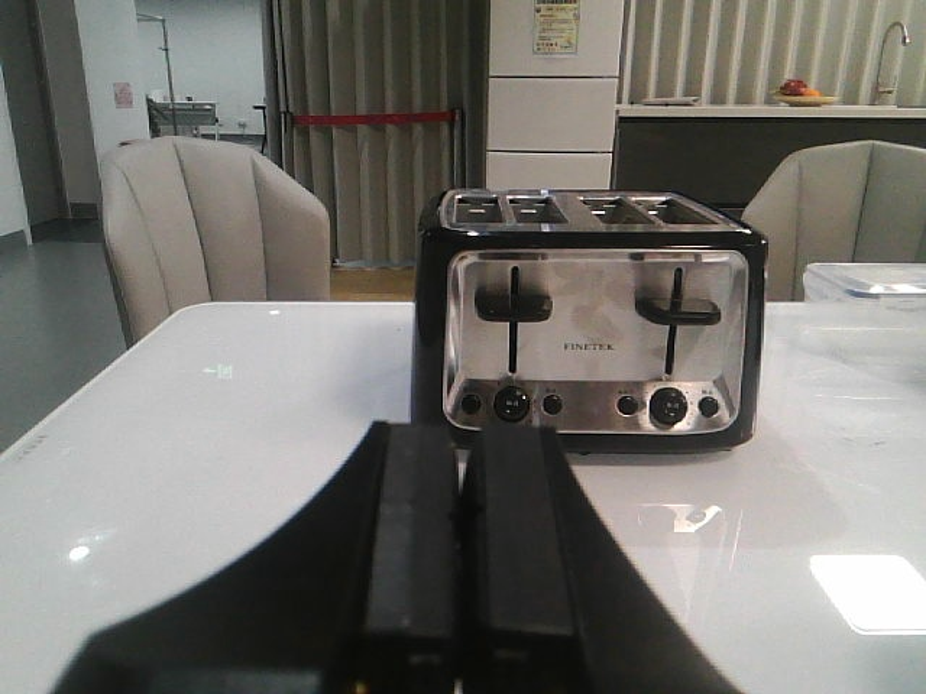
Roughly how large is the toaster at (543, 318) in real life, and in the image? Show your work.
Real span ≈ 24.7 cm
Edge pixels: (416, 314), (761, 327)
Span in the image = √((761 − 416)² + (327 − 314)²) = 345 px
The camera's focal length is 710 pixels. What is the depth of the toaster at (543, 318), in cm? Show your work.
Depth = focal length × real span ÷ span in the image = 710 × 24.7 ÷ 345 = 50.8 cm
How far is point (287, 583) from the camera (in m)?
0.070
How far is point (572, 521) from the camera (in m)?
0.089
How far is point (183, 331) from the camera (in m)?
0.810
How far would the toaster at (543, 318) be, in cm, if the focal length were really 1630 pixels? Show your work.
Depth = focal length × real span ÷ span in the image = 1630 × 24.7 ÷ 345 = 116.7 cm
